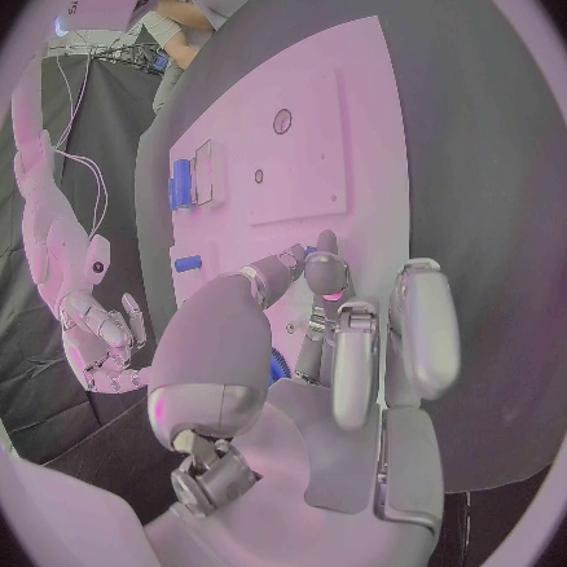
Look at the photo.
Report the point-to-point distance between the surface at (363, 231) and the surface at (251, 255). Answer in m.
0.123 m
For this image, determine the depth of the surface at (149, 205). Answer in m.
0.407 m
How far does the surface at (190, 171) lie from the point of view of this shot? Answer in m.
0.234 m
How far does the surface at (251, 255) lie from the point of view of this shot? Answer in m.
0.201 m
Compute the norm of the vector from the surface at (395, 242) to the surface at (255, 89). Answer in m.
0.210 m
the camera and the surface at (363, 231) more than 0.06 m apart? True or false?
true
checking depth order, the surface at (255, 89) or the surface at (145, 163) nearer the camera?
the surface at (255, 89)
